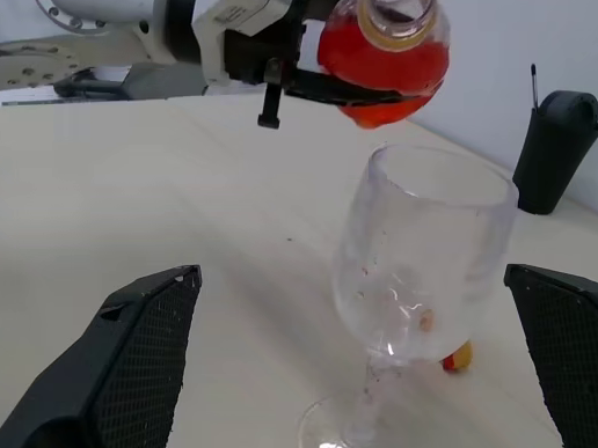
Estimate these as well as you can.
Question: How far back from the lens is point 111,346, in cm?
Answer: Its depth is about 6.7 centimeters.

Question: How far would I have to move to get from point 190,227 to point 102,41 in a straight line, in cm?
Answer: I'd say 20.8 centimeters.

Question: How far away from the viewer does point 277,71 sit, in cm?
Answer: 24.0 centimeters.

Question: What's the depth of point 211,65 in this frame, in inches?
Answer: Somewhere near 9.6 inches.

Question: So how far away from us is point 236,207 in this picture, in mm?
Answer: It's 470 millimeters away.

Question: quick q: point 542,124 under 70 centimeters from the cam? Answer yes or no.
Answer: Yes.

